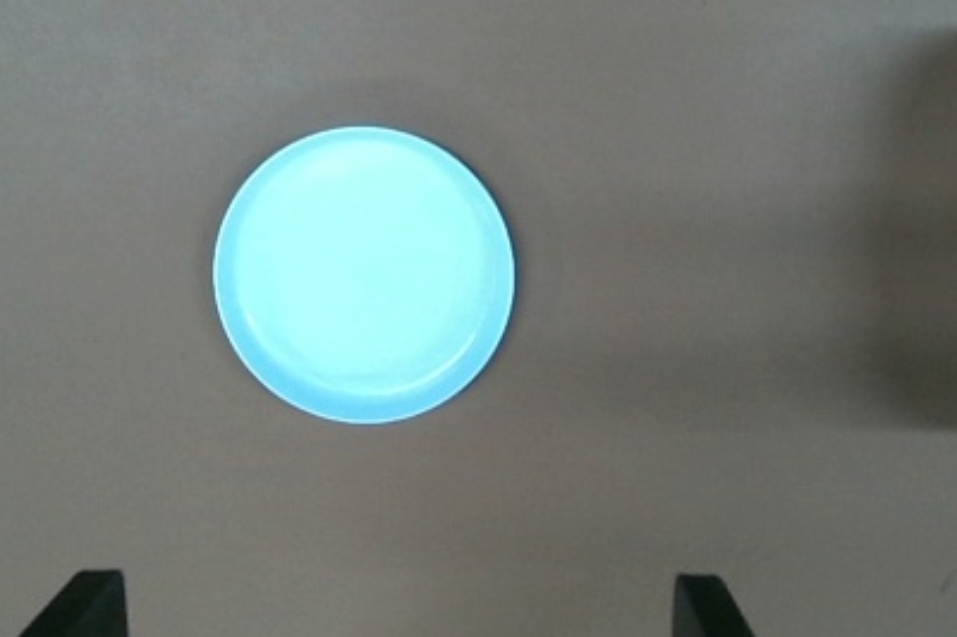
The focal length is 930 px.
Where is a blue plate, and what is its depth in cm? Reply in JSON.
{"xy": [367, 274], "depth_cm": 59.1}
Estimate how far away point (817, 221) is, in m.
0.589
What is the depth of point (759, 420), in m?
0.610
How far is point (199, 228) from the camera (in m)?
0.589
